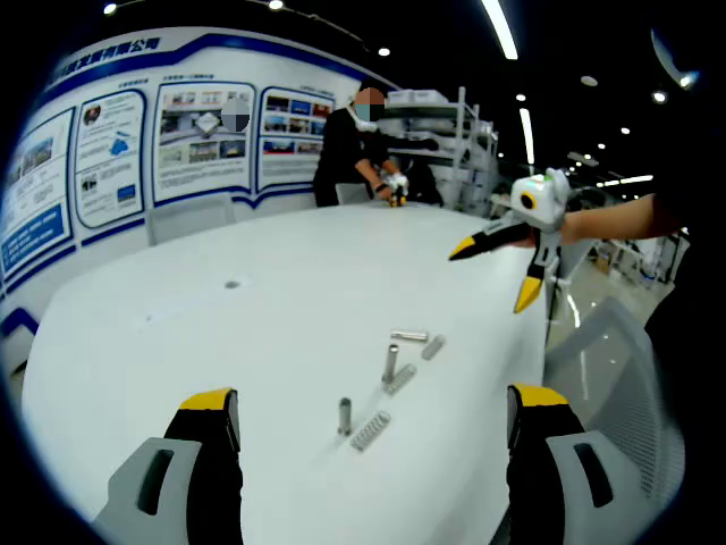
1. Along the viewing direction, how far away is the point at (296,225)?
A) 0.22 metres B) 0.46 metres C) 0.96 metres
C) 0.96 metres
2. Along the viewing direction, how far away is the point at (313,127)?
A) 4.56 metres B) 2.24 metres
B) 2.24 metres
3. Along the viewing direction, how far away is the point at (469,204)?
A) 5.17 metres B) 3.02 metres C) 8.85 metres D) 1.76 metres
B) 3.02 metres
